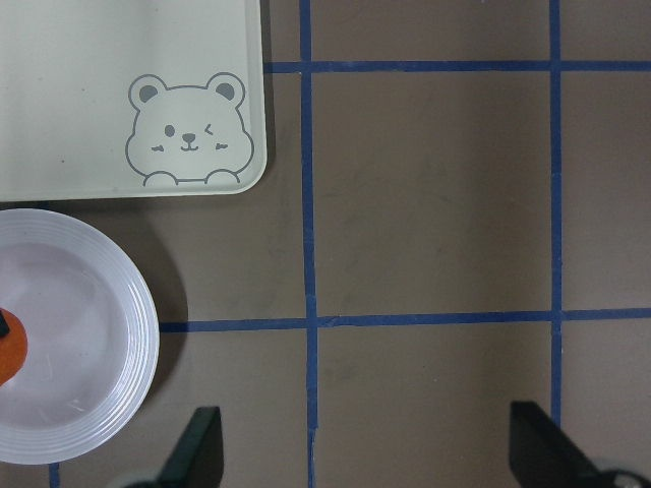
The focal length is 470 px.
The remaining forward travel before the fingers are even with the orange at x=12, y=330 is 211 mm.
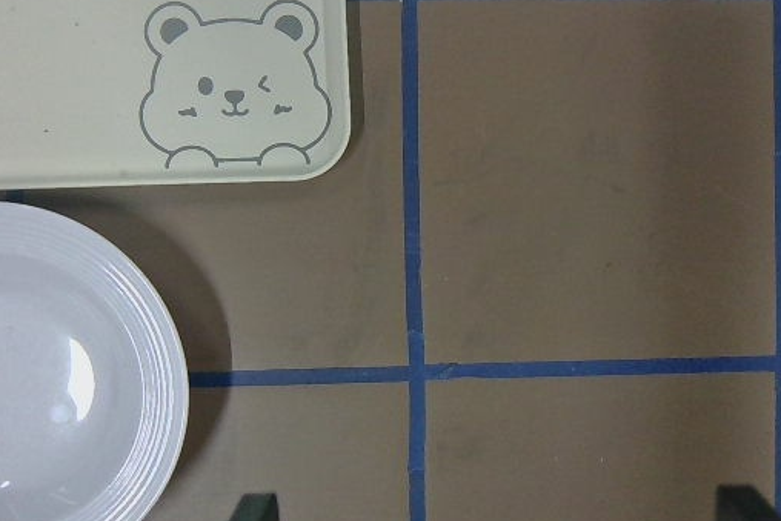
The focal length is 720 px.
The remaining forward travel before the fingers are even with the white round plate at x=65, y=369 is 273 mm.
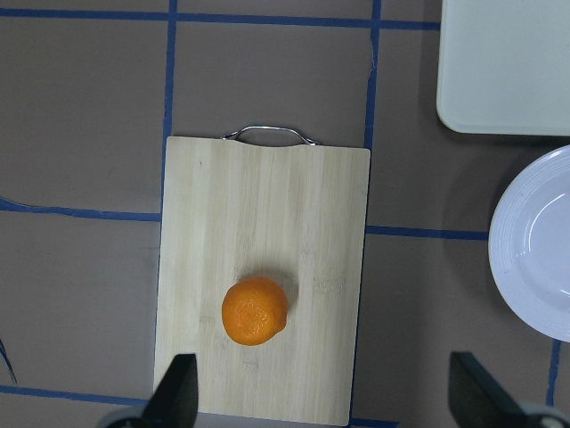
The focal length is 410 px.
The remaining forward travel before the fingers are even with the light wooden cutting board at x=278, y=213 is 335 mm.
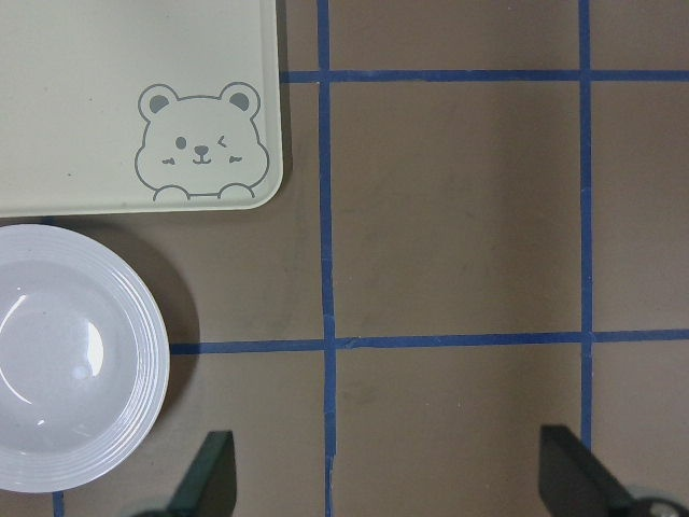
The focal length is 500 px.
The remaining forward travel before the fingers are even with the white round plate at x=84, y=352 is 273 mm.
